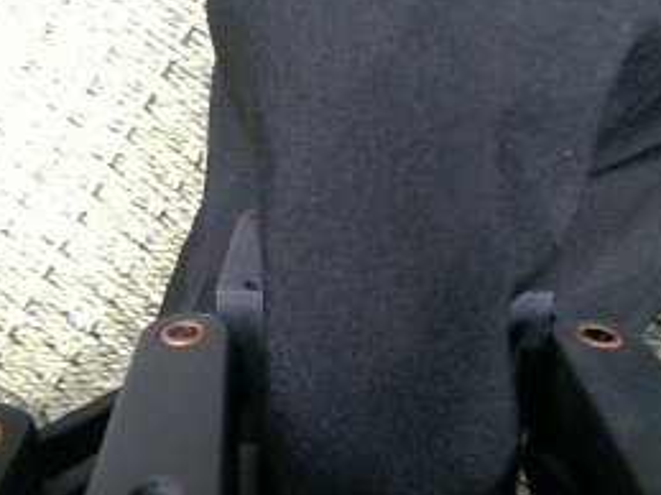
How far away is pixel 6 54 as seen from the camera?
195 mm

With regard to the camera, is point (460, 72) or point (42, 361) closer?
point (460, 72)

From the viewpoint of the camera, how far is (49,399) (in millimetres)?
202

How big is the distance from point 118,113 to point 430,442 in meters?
0.17

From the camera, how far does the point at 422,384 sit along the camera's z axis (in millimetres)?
72

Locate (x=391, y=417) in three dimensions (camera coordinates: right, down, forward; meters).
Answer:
(0.008, 0.022, 0.072)

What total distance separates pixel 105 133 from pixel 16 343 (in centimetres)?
8.5

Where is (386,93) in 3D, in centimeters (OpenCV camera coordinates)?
(0.8, -2.1, 7.5)

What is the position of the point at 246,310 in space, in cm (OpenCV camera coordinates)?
(-1.3, 0.9, 8.3)

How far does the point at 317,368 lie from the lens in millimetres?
72

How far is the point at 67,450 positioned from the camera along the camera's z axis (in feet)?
0.23

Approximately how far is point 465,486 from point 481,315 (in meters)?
0.02

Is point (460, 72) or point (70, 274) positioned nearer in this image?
point (460, 72)

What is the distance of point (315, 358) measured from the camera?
73 mm

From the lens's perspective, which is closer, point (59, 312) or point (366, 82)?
point (366, 82)

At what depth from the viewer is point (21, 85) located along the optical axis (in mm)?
195

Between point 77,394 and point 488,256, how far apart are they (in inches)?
7.02

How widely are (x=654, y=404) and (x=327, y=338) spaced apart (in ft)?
0.13

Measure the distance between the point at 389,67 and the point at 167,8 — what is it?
0.466 ft

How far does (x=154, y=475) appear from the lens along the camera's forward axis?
5.3cm

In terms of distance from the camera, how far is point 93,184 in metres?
0.20
